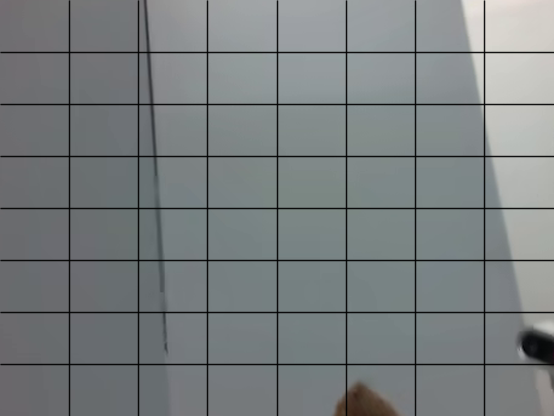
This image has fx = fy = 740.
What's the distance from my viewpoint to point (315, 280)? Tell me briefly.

The distance from the camera to point (315, 280) is 89.1 centimetres.

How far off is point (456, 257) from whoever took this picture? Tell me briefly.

The estimated depth of point (456, 257) from the camera is 85.3 centimetres.

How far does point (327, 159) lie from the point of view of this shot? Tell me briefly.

The camera sees point (327, 159) at a depth of 91.7 centimetres.

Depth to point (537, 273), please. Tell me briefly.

The depth of point (537, 273) is 278.7 centimetres.

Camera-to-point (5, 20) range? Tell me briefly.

The z-distance from the camera to point (5, 20) is 75.2 centimetres.

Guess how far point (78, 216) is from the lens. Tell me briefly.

The depth of point (78, 216) is 81.6 centimetres.

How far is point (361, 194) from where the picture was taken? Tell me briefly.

The range from the camera to point (361, 194) is 89.7 centimetres.

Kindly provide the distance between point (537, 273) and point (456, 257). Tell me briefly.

The Euclidean distance from point (537, 273) to point (456, 257) measures 208.6 centimetres.

